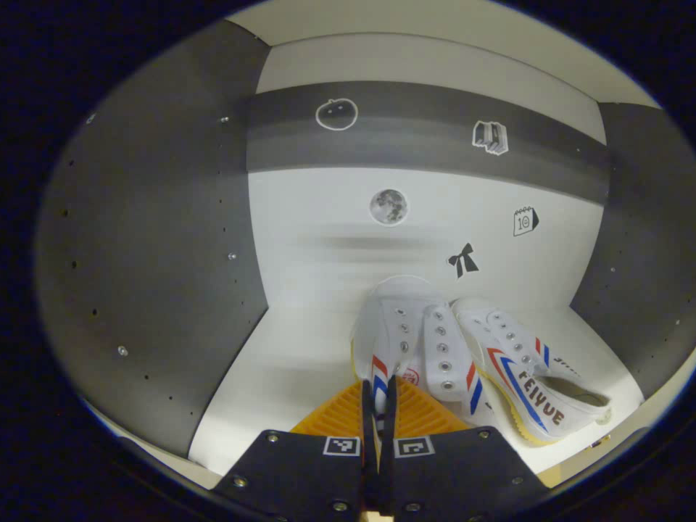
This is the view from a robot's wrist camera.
Q1. What's the distance to point (344, 286) from the camera position?
A1. It's about 30.2 cm away.

Q2. Which of point (533, 285) or point (409, 167) is the shorter distance from the camera?
A2. Going with point (409, 167).

Q3. I'm trying to tell which is farther from the camera, point (278, 198) or point (412, 143).
A3. Point (278, 198) is further.

Q4. What distance is there between point (278, 198) and point (344, 286)?
A4. roughly 15.1 cm

Q5. the camera and point (467, 215) more than 16 cm apart? Reply YES or NO.
A5. YES

Q6. Range to point (303, 373)?
A6. I'd estimate 23.3 cm.

